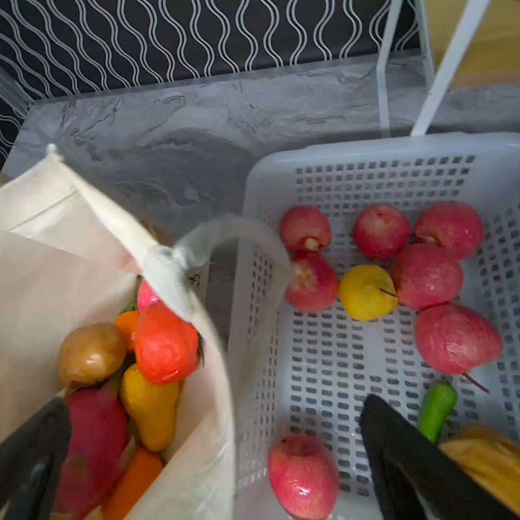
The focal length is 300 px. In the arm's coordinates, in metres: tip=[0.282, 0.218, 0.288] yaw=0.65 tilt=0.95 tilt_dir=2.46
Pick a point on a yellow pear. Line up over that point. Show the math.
Yellow pear: at (146, 410)
Going straight down, the gripper lands at: (290, 401)
Offset right in the picture ≈ -0.138 m
Offset up in the picture ≈ -0.007 m
Picture right, in the arm's axes = (cos(yaw), sin(yaw)) = (cos(0.65), sin(0.65)) = (0.796, 0.605)
Picture up, in the arm's axes = (-sin(yaw), cos(yaw)) = (-0.605, 0.796)
Move = offset right · picture right + offset up · picture up = -0.138 · (0.796, 0.605) + (-0.007) · (-0.605, 0.796) = (-0.106, -0.089) m
New position = tip + move = (0.282, 0.218) + (-0.106, -0.089) = (0.176, 0.129) m
Length of the move = √((-0.106)² + (-0.089)²) = 0.138 m
Lined up to begin with (within 0.02 m)? 0.138 ≥ 0.02, so no
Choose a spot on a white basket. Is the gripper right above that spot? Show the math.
White basket: at (407, 143)
Going straight down, the gripper lands at: (290, 401)
Offset right in the picture ≈ 0.143 m
Offset up in the picture ≈ 0.211 m
Picture right, in the arm's axes = (cos(yaw), sin(yaw)) = (cos(0.65), sin(0.65)) = (0.796, 0.605)
Picture up, in the arm's axes = (-sin(yaw), cos(yaw)) = (-0.605, 0.796)
Move = offset right · picture right + offset up · picture up = 0.143 · (0.796, 0.605) + 0.211 · (-0.605, 0.796) = (-0.014, 0.254) m
New position = tip + move = (0.282, 0.218) + (-0.014, 0.254) = (0.268, 0.472) m
Length of the move = √((-0.014)² + 0.254²) = 0.254 m
Lined up (within 0.02 m)? 0.254 ≥ 0.02, so no
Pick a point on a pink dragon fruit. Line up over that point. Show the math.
Pink dragon fruit: at (99, 428)
Going straight down, the gripper lands at: (290, 401)
Offset right in the picture ≈ -0.165 m
Offset up in the picture ≈ -0.019 m
Picture right, in the arm's axes = (cos(yaw), sin(yaw)) = (cos(0.65), sin(0.65)) = (0.796, 0.605)
Picture up, in the arm's axes = (-sin(yaw), cos(yaw)) = (-0.605, 0.796)
Move = offset right · picture right + offset up · picture up = -0.165 · (0.796, 0.605) + (-0.019) · (-0.605, 0.796) = (-0.120, -0.115) m
New position = tip + move = (0.282, 0.218) + (-0.120, -0.115) = (0.162, 0.103) m
Length of the move = √((-0.120)² + (-0.115)²) = 0.166 m
Lined up to begin with (within 0.02 m)? 0.166 ≥ 0.02, so no
